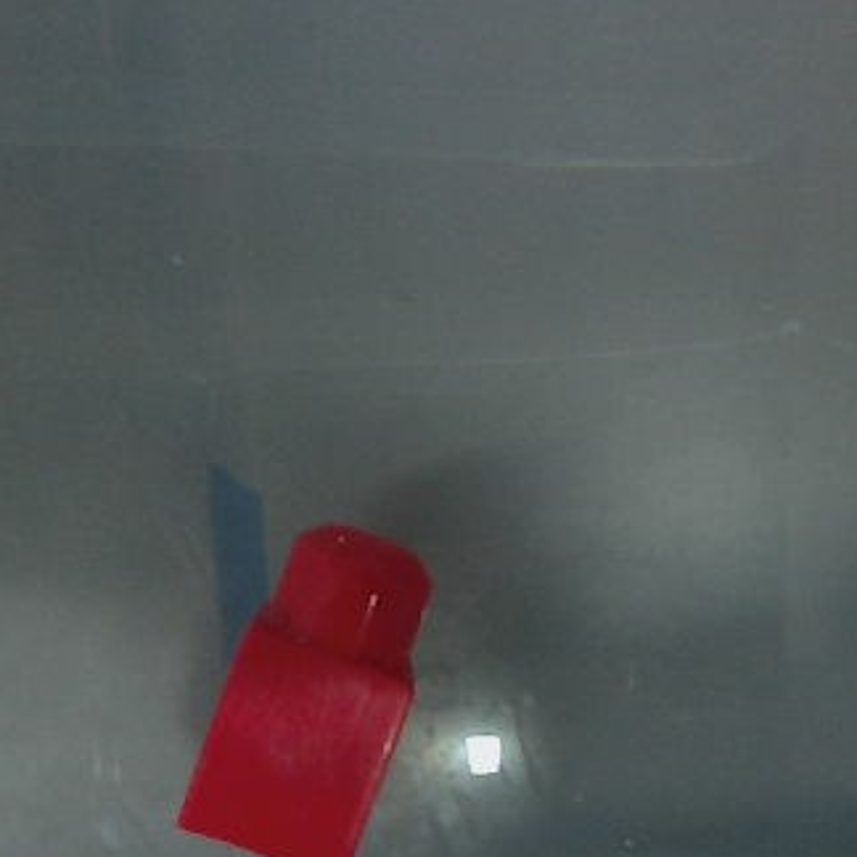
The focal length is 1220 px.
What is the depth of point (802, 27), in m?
0.234
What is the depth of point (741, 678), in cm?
25.1
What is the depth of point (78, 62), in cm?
22.4
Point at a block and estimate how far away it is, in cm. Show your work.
Position in the image: (308, 704)
Opposite edges: (261, 855), (374, 536)
Apparent size = sqrt((374 - 261)^2 + (855 - 536)^2) = 338 px
Actual size: about 6.0 cm
Depth = focal length * actual size / apparent size = 1220 * 6.0 / 338 = 21.7 cm
